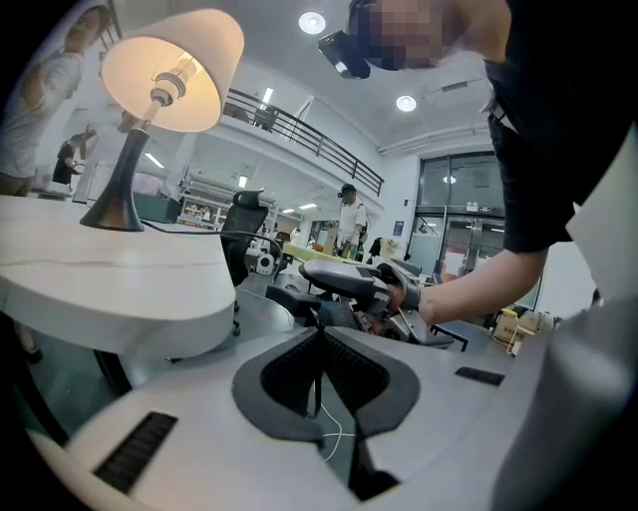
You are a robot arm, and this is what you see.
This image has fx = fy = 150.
Query: The point at <442, 143> — depth (m)?
Result: Approximately 3.07 m.
Query: Has the point at <299, 282> got more than 1 m of space between it and the camera?
Result: yes
Query: Measure how far the point at <419, 184> and the point at <299, 282> are from each other. I need it in m.
Result: Close to 4.60 m.
Query: Report the depth difference of the point at <419, 184> with respect to the point at <297, 150>. I need it in m.
Result: About 1.14 m further away.
Query: Range to the point at <339, 191> (m)?
Result: Roughly 3.75 m from the viewpoint.
Query: Could you estimate how far the point at <398, 215> is from the camera (m)?
Result: 4.22 m or so.
Query: Determine the distance from the point at <339, 191> to the point at <398, 215>. I need it in m.
Result: I'd say 2.00 m.
Query: Could you estimate how far the point at <269, 317> is from the camera (m)?
Result: Roughly 1.40 m from the viewpoint.
